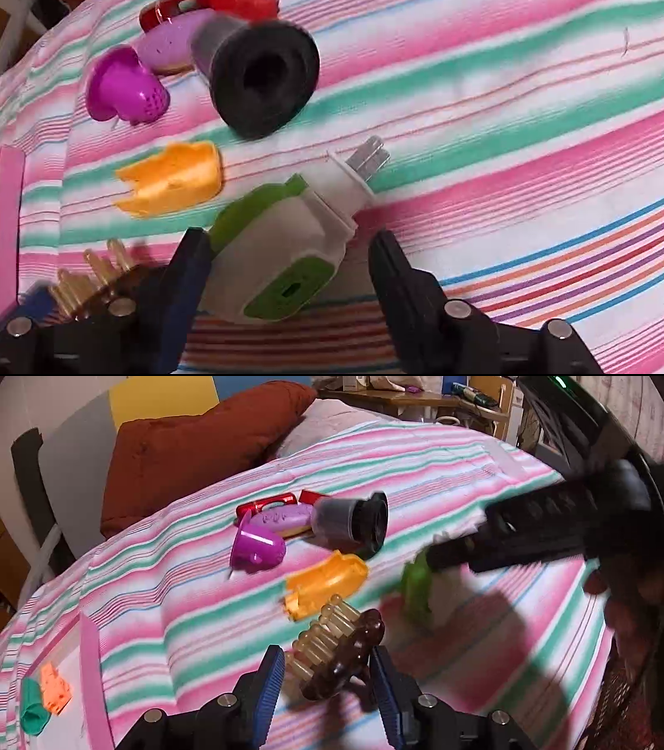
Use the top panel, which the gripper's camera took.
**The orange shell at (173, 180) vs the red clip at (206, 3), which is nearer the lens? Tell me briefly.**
The orange shell sits closer.

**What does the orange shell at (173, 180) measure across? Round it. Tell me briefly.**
Best guess: 0.03 m.

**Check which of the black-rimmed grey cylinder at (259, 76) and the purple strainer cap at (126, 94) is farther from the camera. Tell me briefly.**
the purple strainer cap

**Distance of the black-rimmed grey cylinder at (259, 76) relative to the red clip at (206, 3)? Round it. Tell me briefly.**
0.10 m

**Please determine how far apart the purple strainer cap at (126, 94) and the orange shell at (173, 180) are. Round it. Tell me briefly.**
About 0.08 m.

